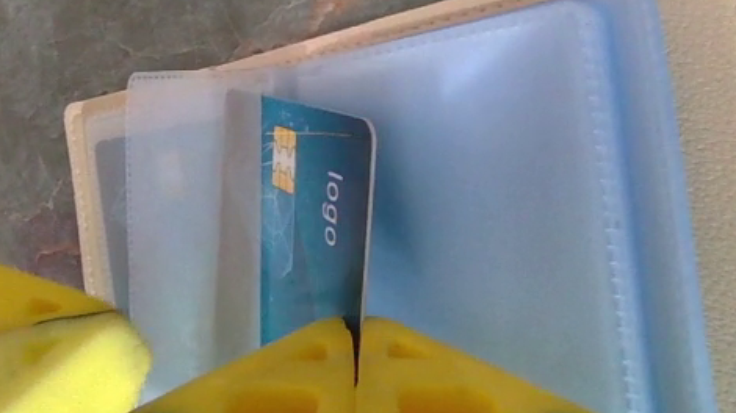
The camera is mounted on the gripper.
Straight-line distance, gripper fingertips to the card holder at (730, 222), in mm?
54 mm.
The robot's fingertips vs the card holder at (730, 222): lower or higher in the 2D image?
Lower.
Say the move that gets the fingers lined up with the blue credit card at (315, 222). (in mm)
8 mm left; 13 mm up.
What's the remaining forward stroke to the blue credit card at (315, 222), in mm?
15 mm.
